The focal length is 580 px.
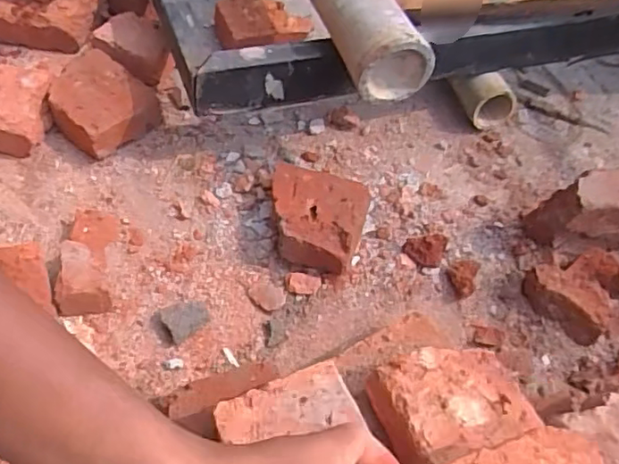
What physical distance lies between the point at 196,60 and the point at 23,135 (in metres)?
0.218

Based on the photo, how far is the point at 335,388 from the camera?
45.0 centimetres

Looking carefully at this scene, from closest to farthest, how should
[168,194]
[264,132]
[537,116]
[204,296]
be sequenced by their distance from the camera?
[204,296] → [168,194] → [264,132] → [537,116]

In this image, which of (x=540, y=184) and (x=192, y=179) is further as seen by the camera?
(x=540, y=184)

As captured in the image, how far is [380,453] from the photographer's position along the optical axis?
0.350 metres

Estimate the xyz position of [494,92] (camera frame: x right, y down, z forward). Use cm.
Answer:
(23.3, -17.8, 77.1)

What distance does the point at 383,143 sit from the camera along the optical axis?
76.7 cm

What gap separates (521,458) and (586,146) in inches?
22.10

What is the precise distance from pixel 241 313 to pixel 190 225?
0.124 m

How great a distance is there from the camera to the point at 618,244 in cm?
66.5

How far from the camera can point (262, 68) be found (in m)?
0.629

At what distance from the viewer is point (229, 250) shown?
63.8cm

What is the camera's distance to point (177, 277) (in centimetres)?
60.7

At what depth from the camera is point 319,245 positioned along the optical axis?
594mm

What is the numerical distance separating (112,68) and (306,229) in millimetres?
328

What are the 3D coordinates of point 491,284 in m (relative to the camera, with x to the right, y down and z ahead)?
(0.192, 0.056, 0.641)

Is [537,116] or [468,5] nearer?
[468,5]

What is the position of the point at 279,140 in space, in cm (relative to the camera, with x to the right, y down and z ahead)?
(-4.0, -11.6, 74.2)

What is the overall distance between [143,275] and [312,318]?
0.182m

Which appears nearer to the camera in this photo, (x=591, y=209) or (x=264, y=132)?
(x=591, y=209)

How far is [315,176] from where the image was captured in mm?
651

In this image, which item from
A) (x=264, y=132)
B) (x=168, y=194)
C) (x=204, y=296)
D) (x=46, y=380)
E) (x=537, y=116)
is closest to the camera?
(x=46, y=380)

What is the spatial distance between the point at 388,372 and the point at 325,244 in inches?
6.53
